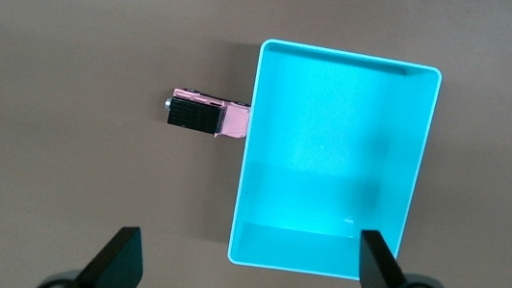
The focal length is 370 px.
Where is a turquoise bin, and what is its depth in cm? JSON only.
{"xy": [341, 118], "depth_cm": 59.9}
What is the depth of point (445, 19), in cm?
57.7
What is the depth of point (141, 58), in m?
0.57
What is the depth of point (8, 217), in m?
0.61
